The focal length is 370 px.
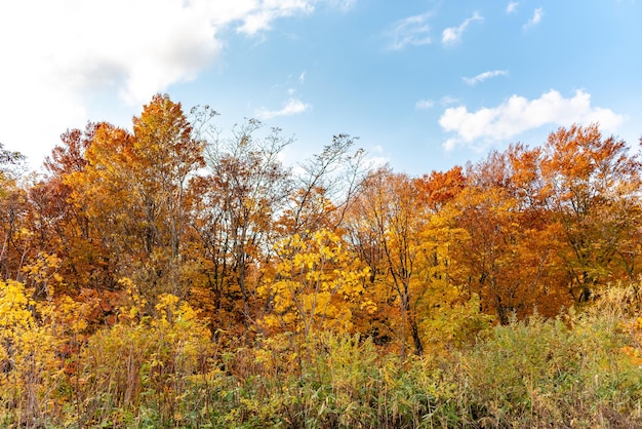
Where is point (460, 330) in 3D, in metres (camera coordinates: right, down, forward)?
(3.66, 3.04, 9.76)

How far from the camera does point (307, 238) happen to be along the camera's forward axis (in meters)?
10.9

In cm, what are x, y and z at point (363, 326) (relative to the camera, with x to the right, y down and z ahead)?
(144, 380, 1265)

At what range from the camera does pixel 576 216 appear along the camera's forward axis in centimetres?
1592

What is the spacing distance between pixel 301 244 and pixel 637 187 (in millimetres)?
15186

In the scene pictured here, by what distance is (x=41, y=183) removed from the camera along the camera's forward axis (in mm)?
15391

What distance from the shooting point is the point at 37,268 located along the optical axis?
5484 millimetres

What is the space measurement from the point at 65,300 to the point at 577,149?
19868mm

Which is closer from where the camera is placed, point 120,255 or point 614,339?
point 614,339

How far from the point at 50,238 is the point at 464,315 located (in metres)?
13.3

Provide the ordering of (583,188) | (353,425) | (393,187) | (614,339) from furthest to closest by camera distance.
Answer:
1. (583,188)
2. (393,187)
3. (614,339)
4. (353,425)

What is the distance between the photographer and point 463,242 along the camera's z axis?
1332cm

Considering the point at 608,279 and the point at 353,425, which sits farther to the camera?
the point at 608,279

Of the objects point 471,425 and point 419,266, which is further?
point 419,266

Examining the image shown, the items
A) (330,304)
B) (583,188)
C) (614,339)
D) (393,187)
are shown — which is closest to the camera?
(614,339)

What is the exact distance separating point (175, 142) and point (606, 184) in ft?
56.2

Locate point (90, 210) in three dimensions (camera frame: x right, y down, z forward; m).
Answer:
(-7.53, -0.12, 12.23)

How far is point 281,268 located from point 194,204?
353 inches

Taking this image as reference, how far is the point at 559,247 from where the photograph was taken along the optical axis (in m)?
14.9

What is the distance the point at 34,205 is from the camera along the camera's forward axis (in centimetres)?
1379

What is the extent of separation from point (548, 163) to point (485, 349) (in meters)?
15.2

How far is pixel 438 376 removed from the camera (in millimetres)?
3855

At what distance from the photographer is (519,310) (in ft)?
39.7
